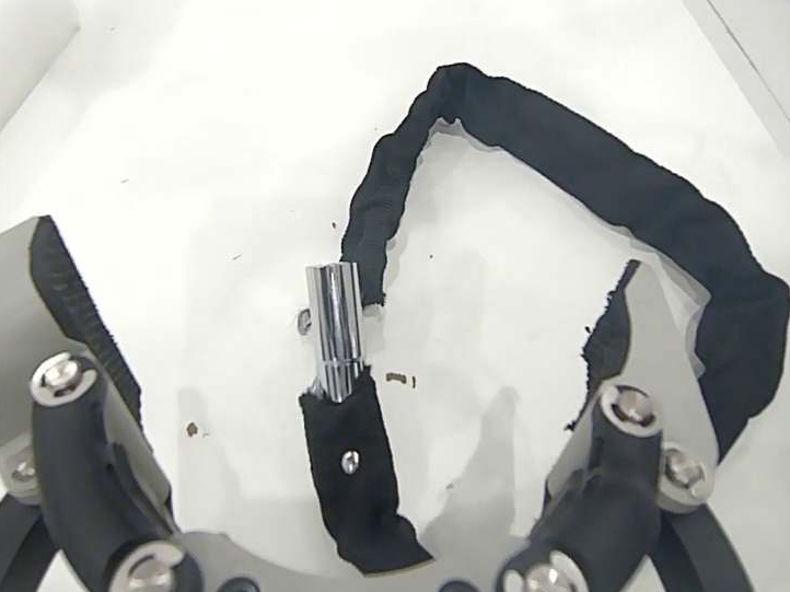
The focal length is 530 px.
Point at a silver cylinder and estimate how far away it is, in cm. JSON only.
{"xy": [336, 305], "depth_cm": 18.9}
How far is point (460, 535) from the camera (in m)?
0.18
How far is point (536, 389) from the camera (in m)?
0.20
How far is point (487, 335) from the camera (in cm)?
21.8
